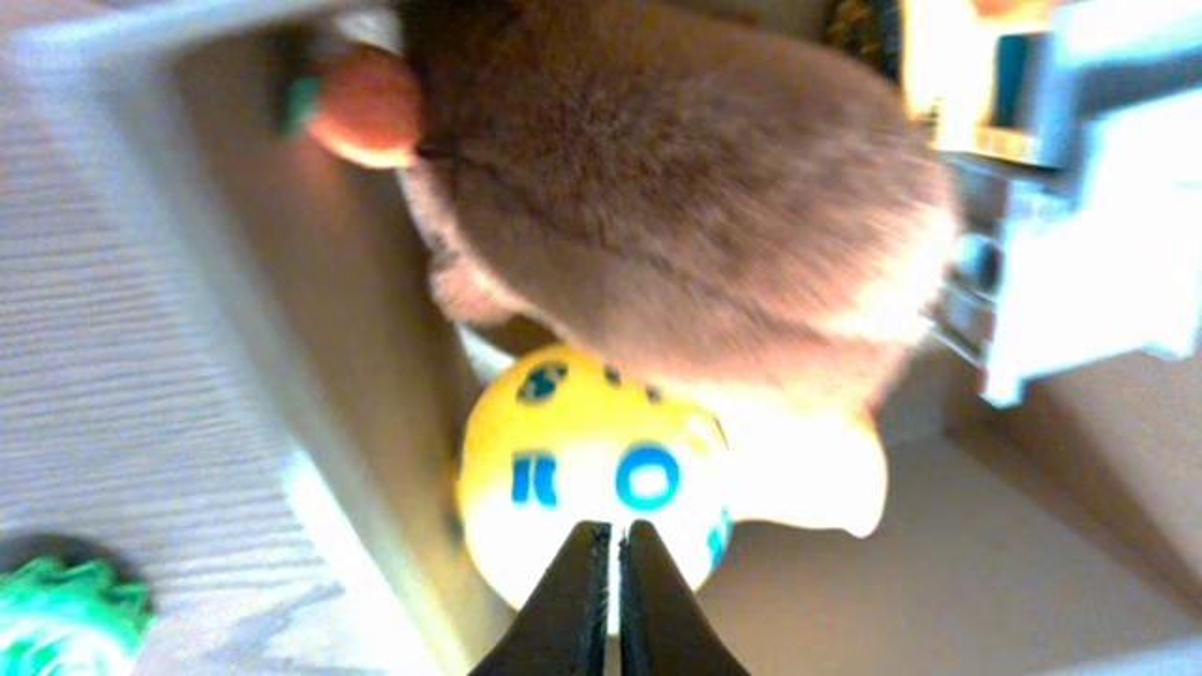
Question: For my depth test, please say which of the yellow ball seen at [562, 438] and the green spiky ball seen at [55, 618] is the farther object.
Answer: the green spiky ball

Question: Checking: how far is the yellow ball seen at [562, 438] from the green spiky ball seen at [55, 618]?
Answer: ~0.204 metres

